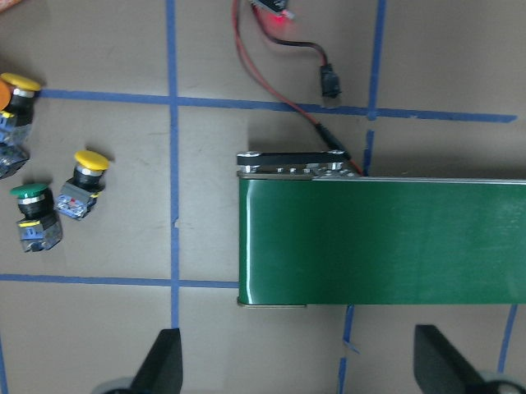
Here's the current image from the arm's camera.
[request] in gripper-cam coordinates, is the yellow button @ column 88, row 159 an up move or a down move?
[reply] up
[request] Please report the left/right offset of the yellow button @ column 88, row 159 from the gripper.
[reply] left 21.9 centimetres
[request] By how much should the gripper move forward to bring its tips level with the yellow button @ column 88, row 159?
[reply] 28.9 centimetres
